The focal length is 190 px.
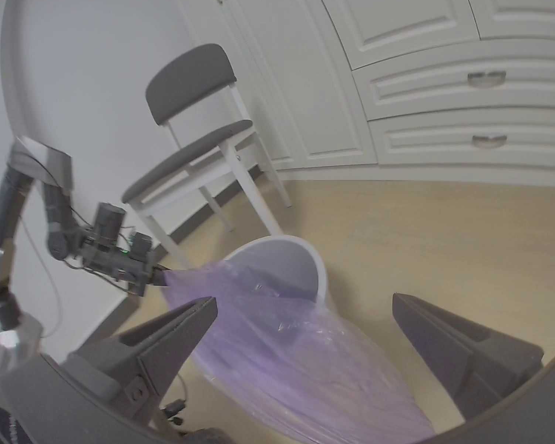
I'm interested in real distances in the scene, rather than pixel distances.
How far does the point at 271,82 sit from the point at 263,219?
0.638 meters

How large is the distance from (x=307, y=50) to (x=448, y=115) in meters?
0.521

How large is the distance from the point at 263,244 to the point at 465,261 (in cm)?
46.2

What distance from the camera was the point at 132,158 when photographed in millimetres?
931

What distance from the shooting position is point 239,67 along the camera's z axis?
29.76 inches

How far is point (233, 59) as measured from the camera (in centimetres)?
74.1

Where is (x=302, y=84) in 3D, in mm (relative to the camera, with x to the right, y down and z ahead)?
(85, -536, 633)

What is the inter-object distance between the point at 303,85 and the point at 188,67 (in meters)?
0.458

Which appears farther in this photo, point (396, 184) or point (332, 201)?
point (332, 201)

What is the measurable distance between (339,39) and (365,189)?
1.870 ft

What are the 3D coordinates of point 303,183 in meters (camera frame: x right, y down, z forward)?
(0.142, -0.212, 1.044)

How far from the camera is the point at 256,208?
0.486 meters

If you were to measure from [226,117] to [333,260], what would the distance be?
110.2cm

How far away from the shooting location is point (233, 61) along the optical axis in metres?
0.747

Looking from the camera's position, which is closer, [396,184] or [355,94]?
[355,94]

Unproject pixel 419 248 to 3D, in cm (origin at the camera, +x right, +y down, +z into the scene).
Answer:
(36.7, 7.6, 41.8)

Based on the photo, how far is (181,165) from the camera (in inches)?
15.94

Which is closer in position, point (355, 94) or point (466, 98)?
point (466, 98)

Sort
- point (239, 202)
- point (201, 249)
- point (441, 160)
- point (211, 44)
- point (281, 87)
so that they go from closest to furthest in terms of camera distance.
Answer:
1. point (441, 160)
2. point (211, 44)
3. point (281, 87)
4. point (201, 249)
5. point (239, 202)

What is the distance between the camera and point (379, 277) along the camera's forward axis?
426 millimetres

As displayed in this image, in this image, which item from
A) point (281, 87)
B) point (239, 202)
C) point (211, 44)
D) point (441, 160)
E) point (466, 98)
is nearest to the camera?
point (466, 98)

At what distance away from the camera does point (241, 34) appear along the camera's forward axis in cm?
60.8

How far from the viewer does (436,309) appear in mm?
60
